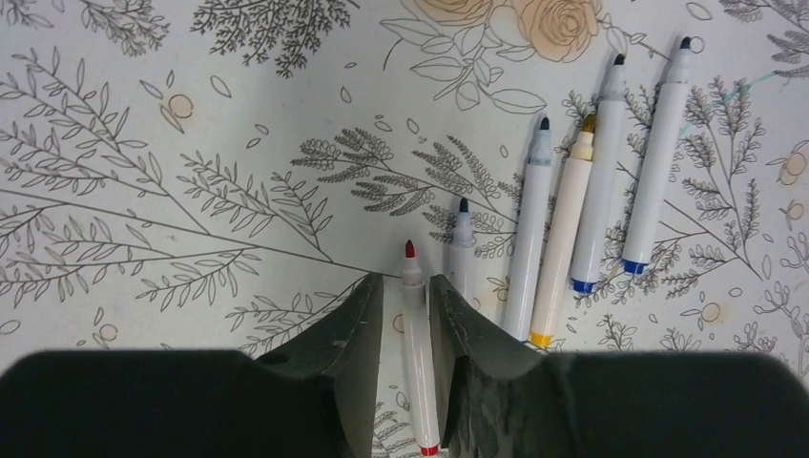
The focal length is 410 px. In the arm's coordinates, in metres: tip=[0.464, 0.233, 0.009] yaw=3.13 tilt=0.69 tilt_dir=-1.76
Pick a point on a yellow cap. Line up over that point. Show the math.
Yellow cap: at (540, 339)
Going straight down, the gripper lands at: (404, 279)
Error right in the picture: about 0.052 m
Error up in the picture: about -0.024 m
Picture right, in the arm's axes = (cos(yaw), sin(yaw)) = (cos(3.13), sin(3.13)) = (-1.000, 0.012)
Picture up, in the arm's axes = (-sin(yaw), cos(yaw)) = (-0.012, -1.000)
Move = error right * picture right + error up * picture up = 0.052 * (-1.000, 0.012) + (-0.024) * (-0.012, -1.000) = (-0.052, 0.025) m
Target = tip + move = (0.464, 0.233) + (-0.052, 0.025) = (0.412, 0.258) m
Length of the move = sqrt((-0.052)^2 + 0.025^2) = 0.058 m
Lined up already (within 0.02 m)? 0.058 >= 0.02, so no
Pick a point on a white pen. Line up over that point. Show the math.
White pen: at (667, 123)
Going straight down, the gripper lands at: (404, 279)
Error right in the picture: about 0.096 m
Error up in the picture: about 0.057 m
Picture right, in the arm's axes = (cos(yaw), sin(yaw)) = (cos(3.13), sin(3.13)) = (-1.000, 0.012)
Picture up, in the arm's axes = (-sin(yaw), cos(yaw)) = (-0.012, -1.000)
Move = error right * picture right + error up * picture up = 0.096 * (-1.000, 0.012) + 0.057 * (-0.012, -1.000) = (-0.097, -0.056) m
Target = tip + move = (0.464, 0.233) + (-0.097, -0.056) = (0.367, 0.177) m
Length of the move = sqrt((-0.097)^2 + (-0.056)^2) = 0.112 m
Lined up already (within 0.02 m)? 0.112 >= 0.02, so no
